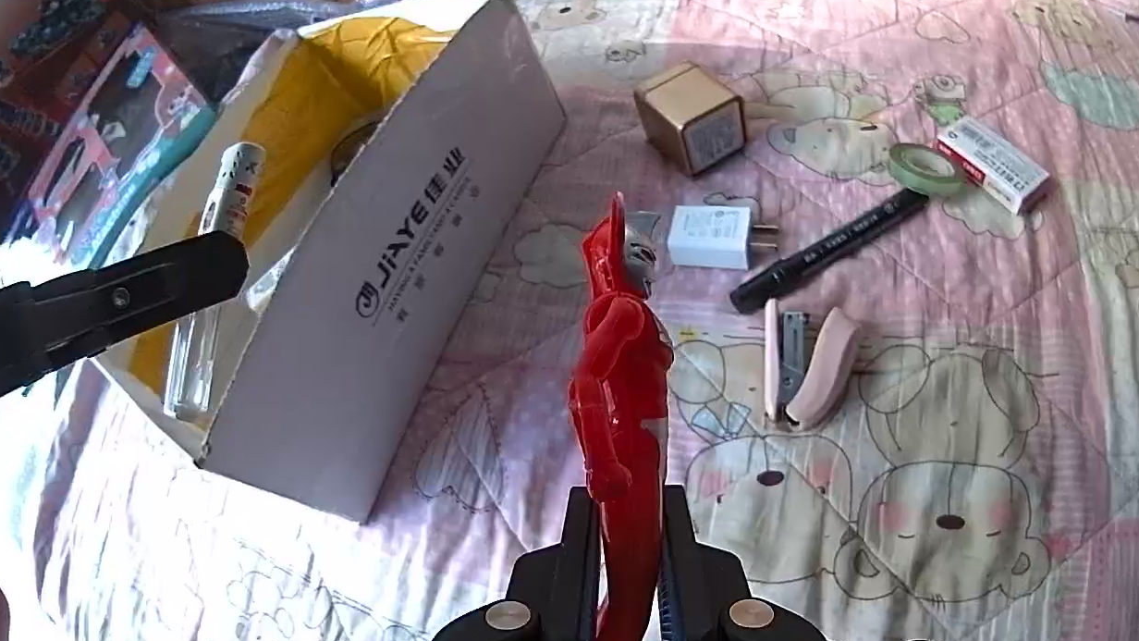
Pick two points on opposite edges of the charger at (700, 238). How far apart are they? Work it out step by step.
Real span ≈ 4.6 cm
Edges: (667, 238), (753, 238)
Span in the image = 753 − 667 = 86 px
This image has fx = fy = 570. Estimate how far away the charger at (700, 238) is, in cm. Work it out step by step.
Distance = focal length × real span ÷ span in the image = 570 × 4.6 ÷ 86 = 30.5 cm
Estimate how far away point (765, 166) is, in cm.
33.1
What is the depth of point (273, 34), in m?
0.566
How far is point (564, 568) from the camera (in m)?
0.092
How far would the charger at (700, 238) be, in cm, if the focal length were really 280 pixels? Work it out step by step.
Distance = focal length × real span ÷ span in the image = 280 × 4.6 ÷ 86 = 15.0 cm
